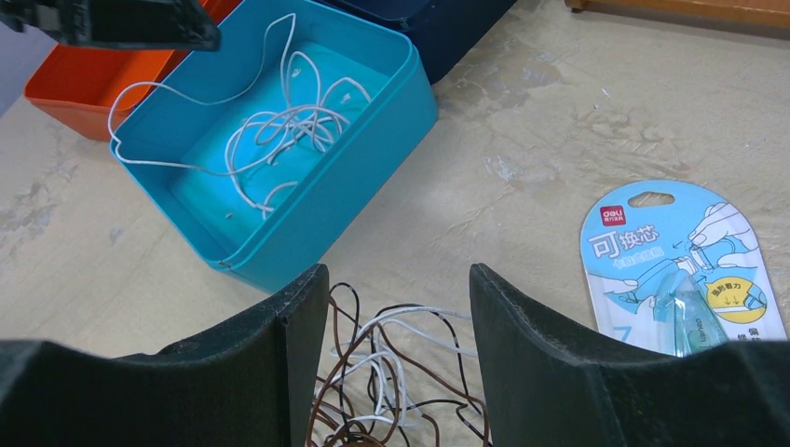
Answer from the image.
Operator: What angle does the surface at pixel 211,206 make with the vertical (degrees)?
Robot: 89
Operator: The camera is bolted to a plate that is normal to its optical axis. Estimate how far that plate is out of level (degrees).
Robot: 32
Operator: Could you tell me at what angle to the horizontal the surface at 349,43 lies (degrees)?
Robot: 86
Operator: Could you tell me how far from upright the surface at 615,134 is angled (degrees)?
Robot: 90
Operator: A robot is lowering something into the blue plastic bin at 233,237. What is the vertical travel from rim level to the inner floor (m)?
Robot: 0.055
